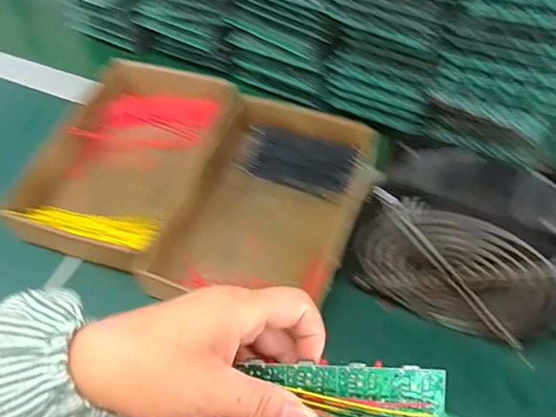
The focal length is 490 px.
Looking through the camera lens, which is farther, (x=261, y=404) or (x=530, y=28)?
(x=530, y=28)

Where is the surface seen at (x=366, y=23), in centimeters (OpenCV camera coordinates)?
(8.4, -17.7, 47.5)

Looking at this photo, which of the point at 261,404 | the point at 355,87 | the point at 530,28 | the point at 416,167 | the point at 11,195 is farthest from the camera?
the point at 355,87

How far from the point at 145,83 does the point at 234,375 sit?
0.41 m

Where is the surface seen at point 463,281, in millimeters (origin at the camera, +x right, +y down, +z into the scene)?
(133, 52, 358)

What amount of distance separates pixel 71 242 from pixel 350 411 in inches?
11.55

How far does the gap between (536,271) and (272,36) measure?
37.1 centimetres

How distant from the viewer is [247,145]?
0.53m

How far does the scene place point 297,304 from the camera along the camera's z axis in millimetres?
248

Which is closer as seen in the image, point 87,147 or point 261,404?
point 261,404

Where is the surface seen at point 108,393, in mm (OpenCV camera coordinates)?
(-75, 82, 217)

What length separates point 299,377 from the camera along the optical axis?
25.1 centimetres

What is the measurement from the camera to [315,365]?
250mm

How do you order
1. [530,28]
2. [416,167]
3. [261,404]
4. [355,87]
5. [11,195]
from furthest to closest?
[355,87] → [11,195] → [530,28] → [416,167] → [261,404]

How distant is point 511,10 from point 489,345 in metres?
0.27

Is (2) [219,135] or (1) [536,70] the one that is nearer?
(1) [536,70]

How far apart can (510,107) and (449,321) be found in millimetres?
206

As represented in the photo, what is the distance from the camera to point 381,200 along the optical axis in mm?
329

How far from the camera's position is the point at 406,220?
333 millimetres

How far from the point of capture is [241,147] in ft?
1.72

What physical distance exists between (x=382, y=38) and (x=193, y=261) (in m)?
0.28

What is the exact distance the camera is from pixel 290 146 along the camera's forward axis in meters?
0.52
